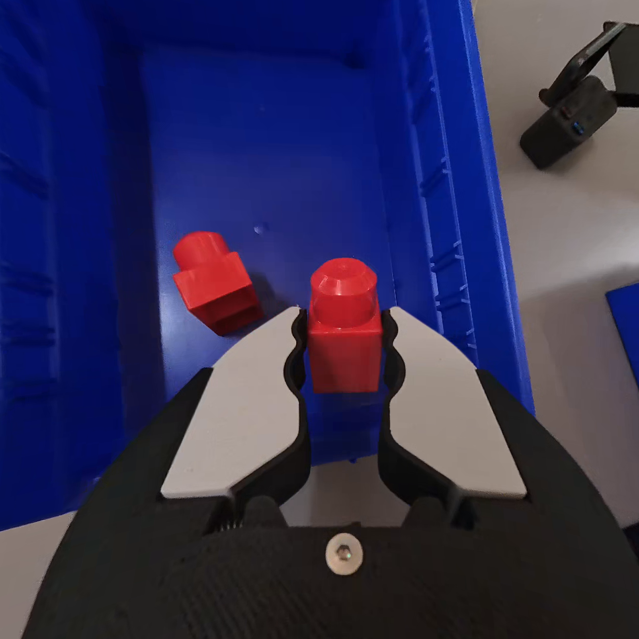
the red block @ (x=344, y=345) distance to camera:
12.9 centimeters
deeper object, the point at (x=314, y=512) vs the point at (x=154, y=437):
The point at (x=314, y=512)
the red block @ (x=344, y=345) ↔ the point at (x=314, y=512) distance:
14.3 centimeters
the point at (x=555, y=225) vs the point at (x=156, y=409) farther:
The point at (x=555, y=225)
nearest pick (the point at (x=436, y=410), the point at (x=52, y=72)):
The point at (x=436, y=410)
